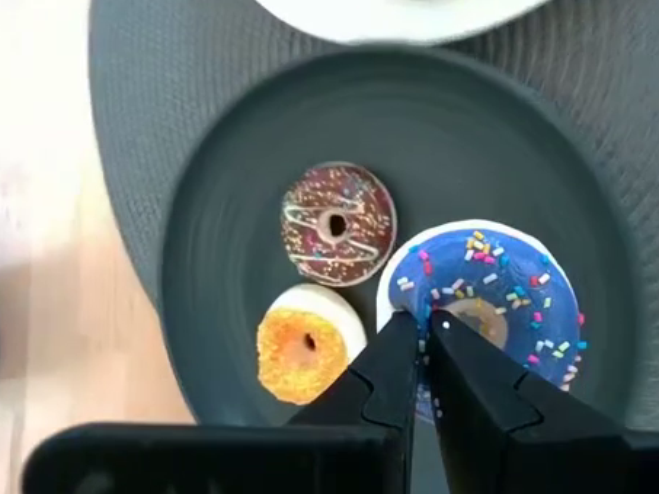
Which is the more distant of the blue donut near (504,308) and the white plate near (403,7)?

white plate

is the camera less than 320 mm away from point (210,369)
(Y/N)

Y.

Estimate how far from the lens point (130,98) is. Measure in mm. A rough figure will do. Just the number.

257

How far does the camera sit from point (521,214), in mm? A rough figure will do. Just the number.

162

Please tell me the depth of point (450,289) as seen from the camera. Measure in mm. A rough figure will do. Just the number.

105

